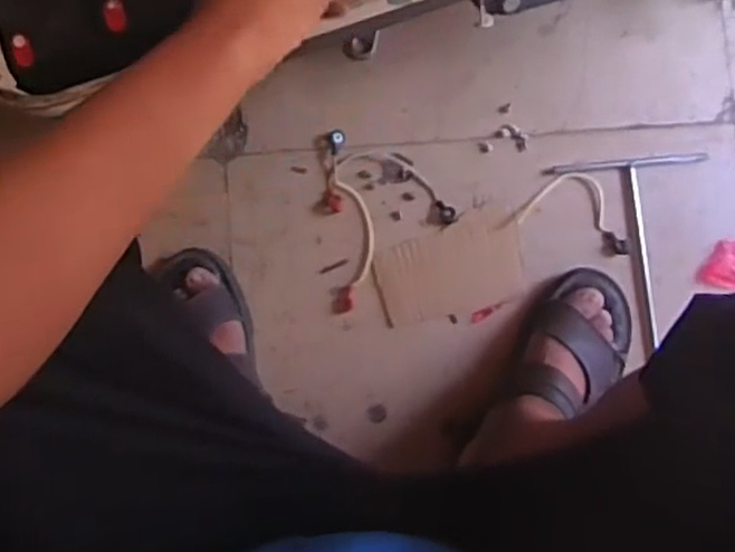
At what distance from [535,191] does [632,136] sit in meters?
0.136

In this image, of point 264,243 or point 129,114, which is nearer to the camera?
point 129,114

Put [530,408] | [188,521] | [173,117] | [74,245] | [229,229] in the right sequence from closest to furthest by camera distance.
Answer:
1. [74,245]
2. [173,117]
3. [188,521]
4. [530,408]
5. [229,229]

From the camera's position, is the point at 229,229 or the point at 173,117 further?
the point at 229,229

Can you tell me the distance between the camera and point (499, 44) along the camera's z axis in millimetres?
851

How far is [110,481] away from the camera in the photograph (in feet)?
1.393

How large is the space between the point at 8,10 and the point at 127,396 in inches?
12.67

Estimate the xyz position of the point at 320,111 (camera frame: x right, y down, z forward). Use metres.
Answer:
(-0.054, -0.189, 0.841)

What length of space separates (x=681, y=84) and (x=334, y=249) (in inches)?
18.09

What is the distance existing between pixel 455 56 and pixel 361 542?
0.603m

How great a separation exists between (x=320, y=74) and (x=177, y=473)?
523 millimetres

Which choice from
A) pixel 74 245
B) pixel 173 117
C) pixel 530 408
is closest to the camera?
pixel 74 245

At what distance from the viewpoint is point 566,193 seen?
0.855 m

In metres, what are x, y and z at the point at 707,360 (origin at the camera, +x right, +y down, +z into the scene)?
(0.201, 0.050, 0.446)

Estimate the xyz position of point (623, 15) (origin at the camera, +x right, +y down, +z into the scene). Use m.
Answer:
(0.309, -0.314, 0.886)

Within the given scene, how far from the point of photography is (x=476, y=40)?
851 millimetres

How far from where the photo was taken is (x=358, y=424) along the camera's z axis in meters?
0.829

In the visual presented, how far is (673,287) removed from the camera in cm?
85.3

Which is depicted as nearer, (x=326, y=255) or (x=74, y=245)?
(x=74, y=245)

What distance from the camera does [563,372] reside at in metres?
0.773

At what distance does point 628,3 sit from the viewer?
2.905ft

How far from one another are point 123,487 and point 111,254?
15.2 cm

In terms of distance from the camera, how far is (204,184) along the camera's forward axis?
2.733ft
